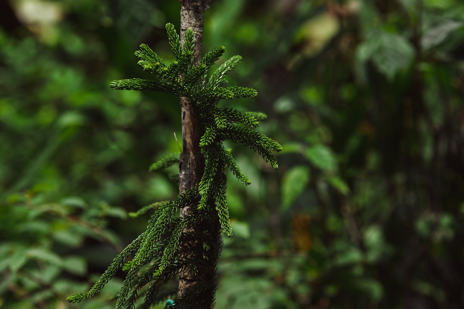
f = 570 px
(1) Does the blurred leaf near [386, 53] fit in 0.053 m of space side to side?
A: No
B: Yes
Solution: A: No
